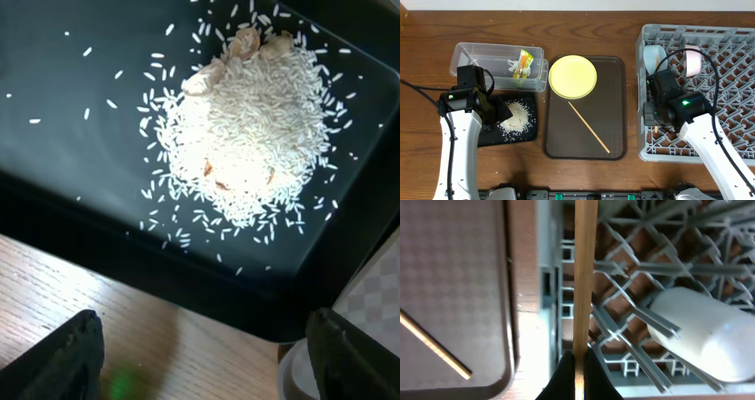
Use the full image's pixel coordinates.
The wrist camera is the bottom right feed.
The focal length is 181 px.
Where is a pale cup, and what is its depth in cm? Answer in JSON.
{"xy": [699, 333], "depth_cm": 14.5}
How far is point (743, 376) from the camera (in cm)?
14.1
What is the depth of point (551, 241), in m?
0.128
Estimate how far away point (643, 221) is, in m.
0.202
